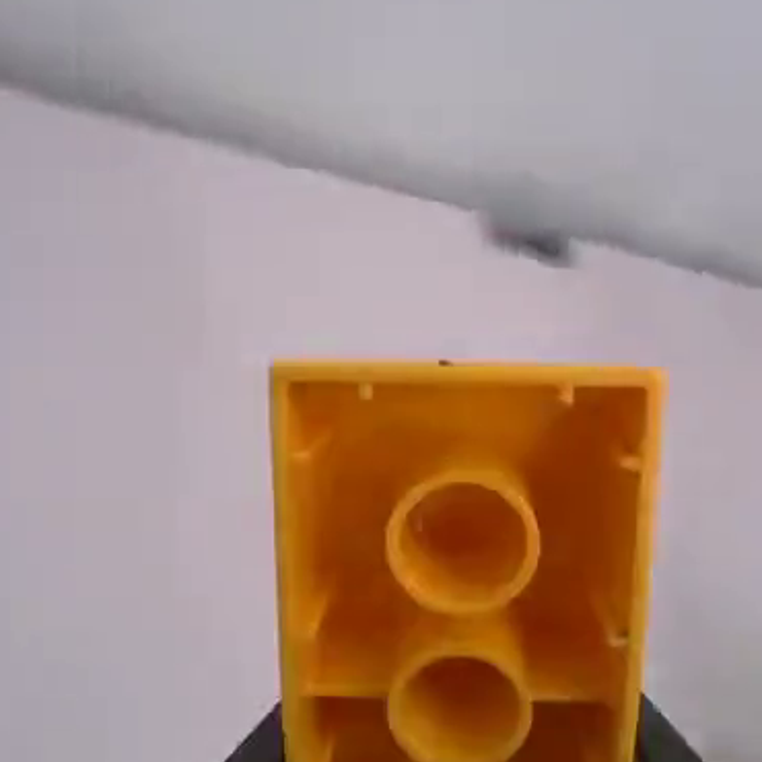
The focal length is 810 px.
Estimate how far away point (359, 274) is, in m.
0.446
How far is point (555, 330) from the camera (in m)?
0.505
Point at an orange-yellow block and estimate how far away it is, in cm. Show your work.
Position in the image: (464, 742)
Opposite edges: (281, 644), (641, 644)
Size in pixels = 641 − 281 = 360 px
Real size ≈ 3.3 cm
Distance from the camera = focal length × real size ÷ size in pixels = 810 × 3.3 ÷ 360 = 7.4 cm
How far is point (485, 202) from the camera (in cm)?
55.0
